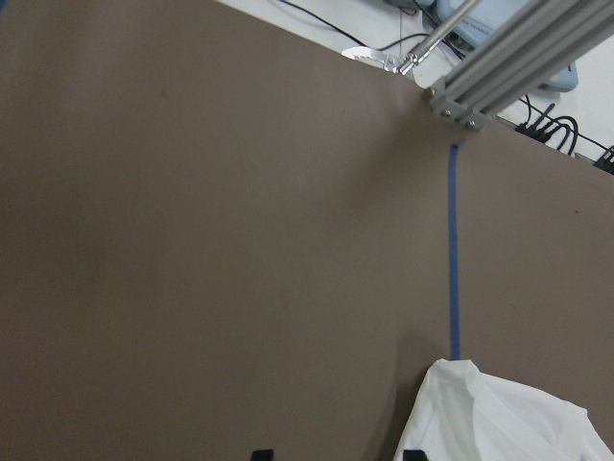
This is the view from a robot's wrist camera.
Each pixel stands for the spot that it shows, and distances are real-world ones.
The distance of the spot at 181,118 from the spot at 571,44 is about 31.5 centimeters.
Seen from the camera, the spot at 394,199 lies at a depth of 39.6 centimeters.
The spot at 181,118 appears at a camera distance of 33.4 centimeters.
